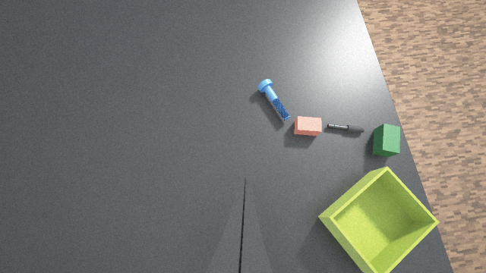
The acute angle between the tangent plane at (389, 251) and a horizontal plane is 90 deg.
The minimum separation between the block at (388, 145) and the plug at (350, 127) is 18 millimetres.
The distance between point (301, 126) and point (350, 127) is 78 millimetres.
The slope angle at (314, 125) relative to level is 0 deg.
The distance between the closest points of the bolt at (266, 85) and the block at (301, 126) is 9 millimetres.
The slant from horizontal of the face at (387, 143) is 0 deg.
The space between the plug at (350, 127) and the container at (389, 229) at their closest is 58 millimetres.
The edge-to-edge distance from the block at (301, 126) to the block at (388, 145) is 85 millimetres.
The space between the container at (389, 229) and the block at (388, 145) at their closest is 27 millimetres.
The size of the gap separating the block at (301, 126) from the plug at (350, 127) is 15 millimetres.
